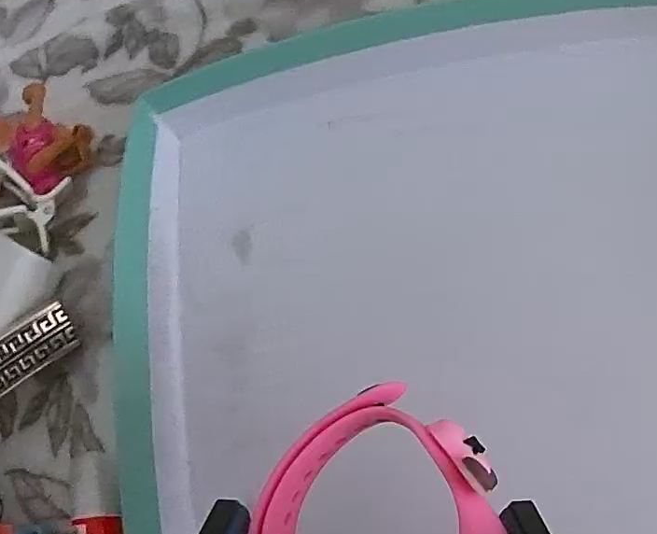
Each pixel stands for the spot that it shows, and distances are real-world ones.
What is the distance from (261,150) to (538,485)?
153 mm

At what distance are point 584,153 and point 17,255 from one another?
8.50 inches

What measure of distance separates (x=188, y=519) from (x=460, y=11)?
19.7 cm

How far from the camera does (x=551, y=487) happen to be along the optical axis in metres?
0.144

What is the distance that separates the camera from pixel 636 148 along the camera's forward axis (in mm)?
175

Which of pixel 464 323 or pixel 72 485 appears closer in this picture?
pixel 464 323

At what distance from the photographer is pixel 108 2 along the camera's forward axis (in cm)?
30.3

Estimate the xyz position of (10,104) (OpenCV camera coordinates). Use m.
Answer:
(-0.185, -0.102, 0.291)

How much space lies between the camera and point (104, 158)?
249mm

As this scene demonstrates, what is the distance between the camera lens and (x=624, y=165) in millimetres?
174

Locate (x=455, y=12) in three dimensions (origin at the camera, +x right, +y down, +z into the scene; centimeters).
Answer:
(4.3, -9.2, 18.8)

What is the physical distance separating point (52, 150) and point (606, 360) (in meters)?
0.234

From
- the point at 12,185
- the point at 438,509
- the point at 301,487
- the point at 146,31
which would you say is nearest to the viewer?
the point at 301,487

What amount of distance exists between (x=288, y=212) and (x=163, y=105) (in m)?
0.069

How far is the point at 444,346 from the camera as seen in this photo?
16.9 cm

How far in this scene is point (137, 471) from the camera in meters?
0.158

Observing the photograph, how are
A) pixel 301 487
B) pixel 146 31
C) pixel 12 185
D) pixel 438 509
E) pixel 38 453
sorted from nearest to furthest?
1. pixel 301 487
2. pixel 438 509
3. pixel 38 453
4. pixel 12 185
5. pixel 146 31

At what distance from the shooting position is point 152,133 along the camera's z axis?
0.214 meters

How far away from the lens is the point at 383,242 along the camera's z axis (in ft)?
0.615

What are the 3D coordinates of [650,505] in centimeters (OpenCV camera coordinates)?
(9.1, 6.4, 13.3)

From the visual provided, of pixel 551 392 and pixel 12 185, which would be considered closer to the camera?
pixel 551 392

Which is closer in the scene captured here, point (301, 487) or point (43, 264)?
point (301, 487)

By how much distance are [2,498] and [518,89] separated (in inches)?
10.28
